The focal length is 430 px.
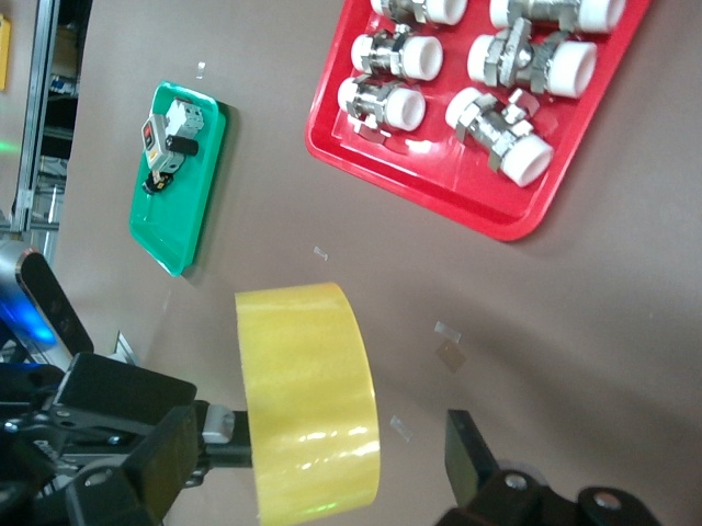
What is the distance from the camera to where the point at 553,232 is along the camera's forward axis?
0.383m

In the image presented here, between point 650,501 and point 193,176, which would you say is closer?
point 650,501

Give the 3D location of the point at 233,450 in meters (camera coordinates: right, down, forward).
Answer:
(-0.065, 0.101, 0.228)

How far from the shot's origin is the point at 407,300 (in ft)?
1.597

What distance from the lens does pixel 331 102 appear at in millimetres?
544

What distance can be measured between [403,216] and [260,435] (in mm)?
358

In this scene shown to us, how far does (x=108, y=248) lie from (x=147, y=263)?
249mm

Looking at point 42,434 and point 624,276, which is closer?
point 42,434

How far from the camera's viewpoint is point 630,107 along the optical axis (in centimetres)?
34.5

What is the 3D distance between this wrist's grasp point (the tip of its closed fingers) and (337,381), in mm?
19

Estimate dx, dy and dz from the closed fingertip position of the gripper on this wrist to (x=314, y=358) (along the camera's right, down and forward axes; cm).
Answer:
(-0.6, -1.9, 2.0)

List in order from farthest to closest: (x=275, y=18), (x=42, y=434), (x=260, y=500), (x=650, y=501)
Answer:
1. (x=275, y=18)
2. (x=650, y=501)
3. (x=42, y=434)
4. (x=260, y=500)

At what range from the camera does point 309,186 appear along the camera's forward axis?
59.7cm

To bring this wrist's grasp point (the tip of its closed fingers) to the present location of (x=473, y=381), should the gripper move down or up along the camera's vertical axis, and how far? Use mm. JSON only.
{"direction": "down", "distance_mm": 60}

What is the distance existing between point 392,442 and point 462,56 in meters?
0.436

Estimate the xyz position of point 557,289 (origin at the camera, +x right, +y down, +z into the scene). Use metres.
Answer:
(0.183, 0.023, 0.380)

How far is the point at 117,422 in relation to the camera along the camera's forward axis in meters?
0.200

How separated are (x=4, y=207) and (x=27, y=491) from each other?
235.3cm

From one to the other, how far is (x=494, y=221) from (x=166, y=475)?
1.121 ft

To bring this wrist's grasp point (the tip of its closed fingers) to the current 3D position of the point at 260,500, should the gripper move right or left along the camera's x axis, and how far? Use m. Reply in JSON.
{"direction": "left", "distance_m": 0.027}

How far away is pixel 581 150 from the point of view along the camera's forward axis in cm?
36.8

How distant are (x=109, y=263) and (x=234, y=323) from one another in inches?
23.09

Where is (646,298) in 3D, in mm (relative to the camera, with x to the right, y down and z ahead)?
(234, 27, 336)

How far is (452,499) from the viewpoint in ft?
1.461

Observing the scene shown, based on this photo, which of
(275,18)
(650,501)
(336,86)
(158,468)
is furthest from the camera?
(275,18)

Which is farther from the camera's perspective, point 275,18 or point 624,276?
point 275,18

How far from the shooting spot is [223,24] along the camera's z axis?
0.754 m
